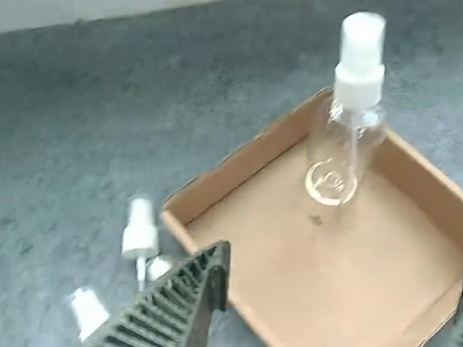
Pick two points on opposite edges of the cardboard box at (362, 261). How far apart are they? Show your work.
Physical size ≈ 16.0 cm
Edges: (252, 140), (430, 336)
Size in pixels = √((430 - 252)² + (336 - 140)²) = 265 px
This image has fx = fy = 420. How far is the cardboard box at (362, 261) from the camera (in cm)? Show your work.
Distance = focal length · physical size / size in pixels = 420 · 16.0 / 265 = 25.4 cm
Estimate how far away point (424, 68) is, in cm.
37.1
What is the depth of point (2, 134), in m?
0.33
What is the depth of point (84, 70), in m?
0.36
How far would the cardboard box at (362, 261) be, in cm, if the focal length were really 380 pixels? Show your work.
Distance = focal length · physical size / size in pixels = 380 · 16.0 / 265 = 22.9 cm
